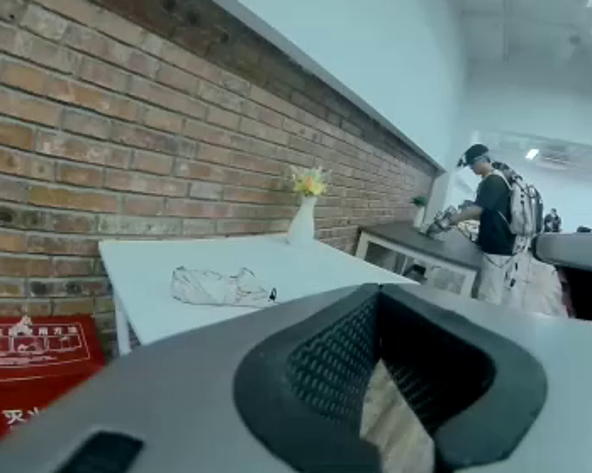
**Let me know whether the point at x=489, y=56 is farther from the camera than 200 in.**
No.

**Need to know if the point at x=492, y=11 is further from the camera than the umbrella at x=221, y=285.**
Yes.

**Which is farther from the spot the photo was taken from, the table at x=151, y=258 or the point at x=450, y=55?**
point at x=450, y=55

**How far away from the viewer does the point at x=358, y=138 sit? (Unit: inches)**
51

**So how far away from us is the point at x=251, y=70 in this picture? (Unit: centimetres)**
74

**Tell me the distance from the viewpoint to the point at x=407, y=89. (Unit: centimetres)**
125

